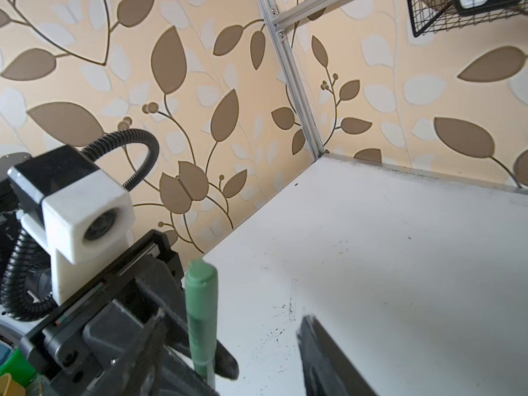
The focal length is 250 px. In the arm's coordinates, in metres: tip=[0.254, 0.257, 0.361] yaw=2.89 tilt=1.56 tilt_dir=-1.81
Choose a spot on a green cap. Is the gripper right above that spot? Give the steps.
Green cap: pixel (197, 291)
Where the gripper would land: (228, 330)
Gap right in the image ≈ -0.002 m
Gap up in the image ≈ 0.001 m
Image right, in the arm's axes = (cos(yaw), sin(yaw)) = (cos(2.89), sin(2.89)) = (-0.969, 0.249)
Image up, in the arm's axes = (-sin(yaw), cos(yaw)) = (-0.249, -0.969)
Move = gap right × image right + gap up × image up = -0.002 × (-0.969, 0.249) + 0.001 × (-0.249, -0.969) = (0.002, -0.001) m
New position = tip + move = (0.254, 0.257) + (0.002, -0.001) = (0.256, 0.256) m
Distance to move = √(0.002² + (-0.001)²) = 0.002 m
Lined up (within 0.02 m)? 0.002 < 0.02, so yes
